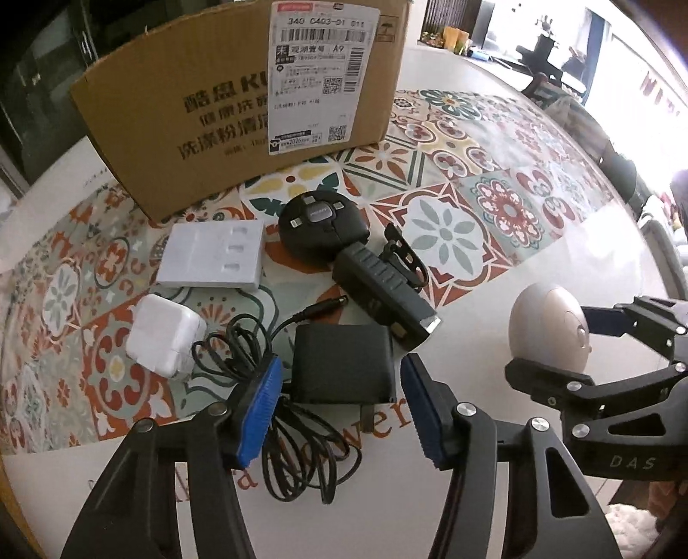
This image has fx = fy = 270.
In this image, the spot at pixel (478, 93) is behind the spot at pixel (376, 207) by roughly 0.131 m.
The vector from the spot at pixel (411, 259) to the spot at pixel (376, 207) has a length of 0.057 m.
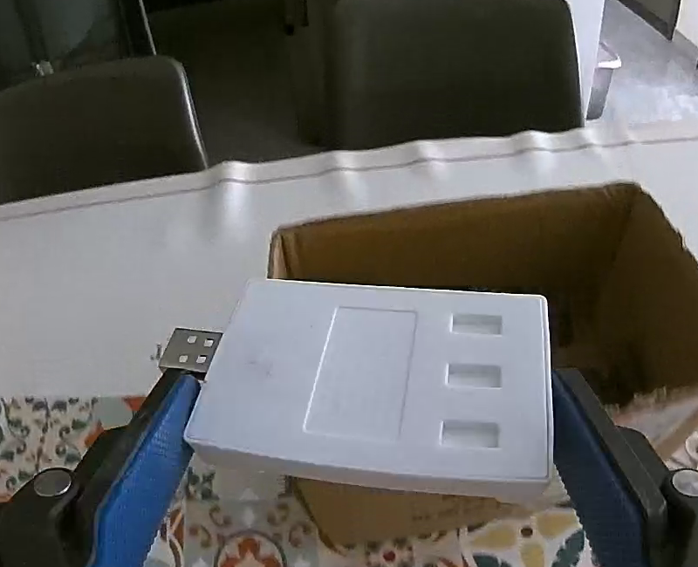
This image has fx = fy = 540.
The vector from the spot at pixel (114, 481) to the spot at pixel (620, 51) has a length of 2.927 m.
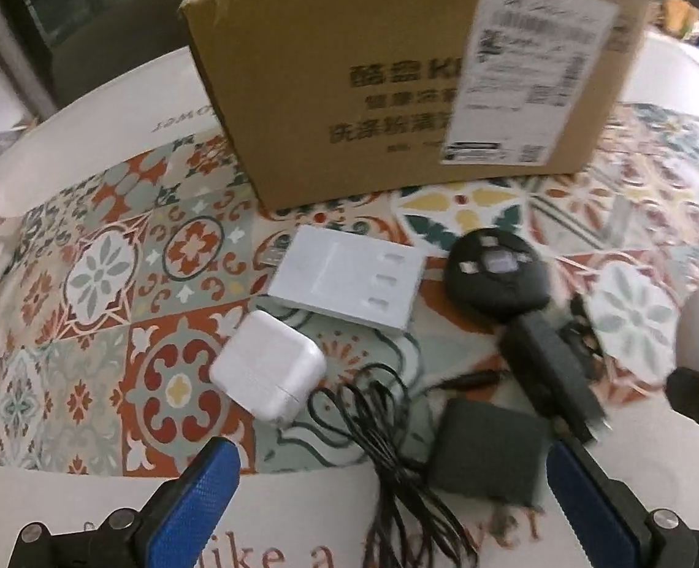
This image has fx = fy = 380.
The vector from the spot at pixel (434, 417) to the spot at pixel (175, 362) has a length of 0.154 m.
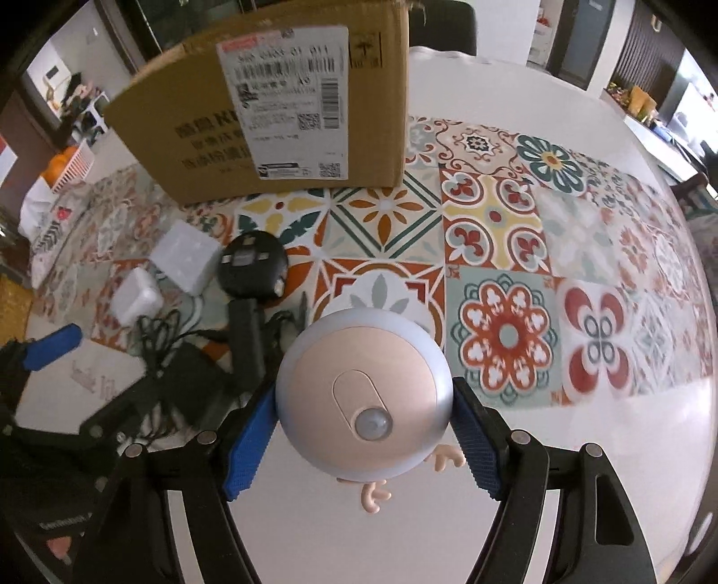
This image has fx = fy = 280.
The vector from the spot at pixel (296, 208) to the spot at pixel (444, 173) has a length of 0.135 m.
